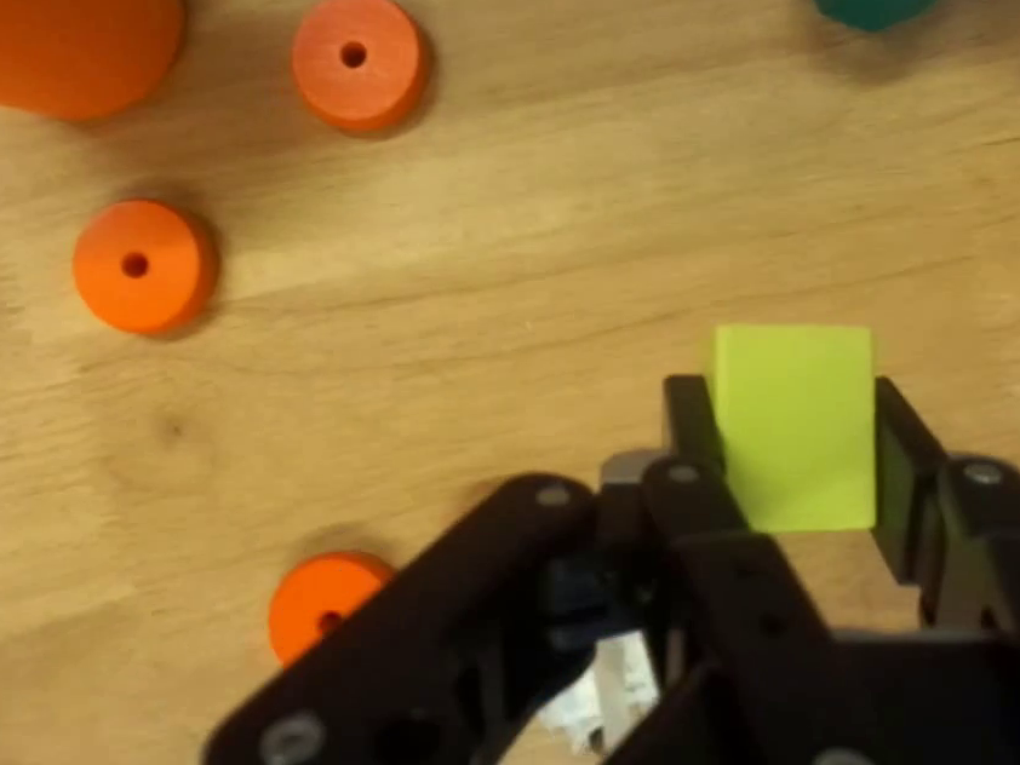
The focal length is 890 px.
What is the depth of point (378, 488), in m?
0.252
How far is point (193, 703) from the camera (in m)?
0.253
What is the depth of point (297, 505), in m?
0.252
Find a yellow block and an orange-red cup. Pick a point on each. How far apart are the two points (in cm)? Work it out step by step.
Yellow block: pixel (795, 427), depth ≈ 15.2 cm
Orange-red cup: pixel (69, 15), depth ≈ 19.4 cm
Difference across the image ≈ 17.3 cm
Depth difference = 19.4 − 15.2 = 4.2 cm
Distance = √(difference across the image² + depth difference²) = √(17.3² + 4.2²) = 17.8 cm
